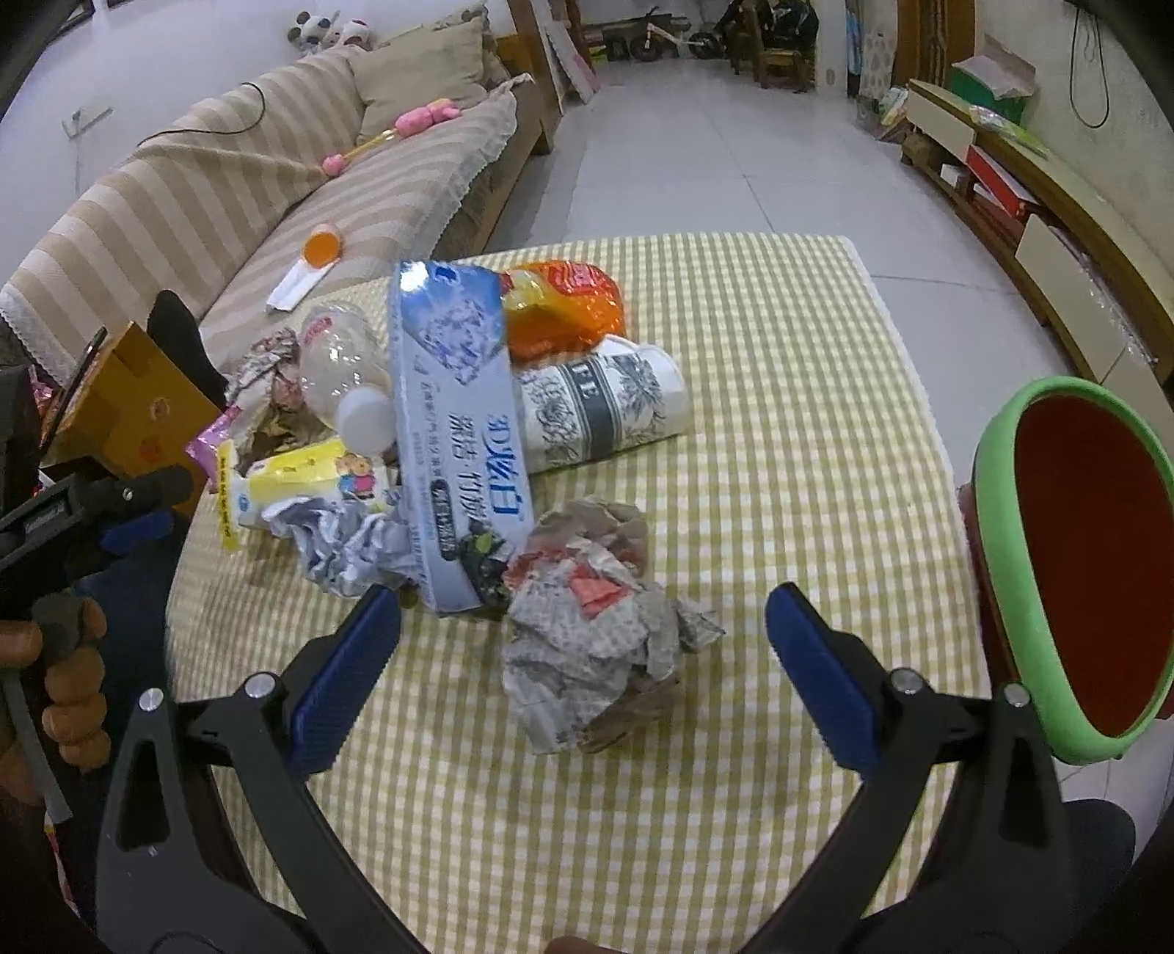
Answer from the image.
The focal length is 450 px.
[request] Along the viewing direction, how far away is the patterned paper cup, in centimetres?
[reply] ~20.8 cm.
[request] Along the viewing direction, how far away is the orange wrapper, in centimetres?
[reply] ~25.3 cm.
[request] Along the viewing direction, how far away is the crumpled newspaper ball, in centimetres?
[reply] ~12.7 cm.
[request] Along the viewing direction, how far away is the blue carton, in centimetres?
[reply] ~17.4 cm.
[request] will need to grip the blue carton, how wide is it
(in centimetres)
[reply] ~5.0 cm.
[request] Estimate how far the patterned paper cup at (x=600, y=410) lies from the orange wrapper at (x=563, y=308) in the physical scene. (in centimetres)
[reply] ~8.2 cm.
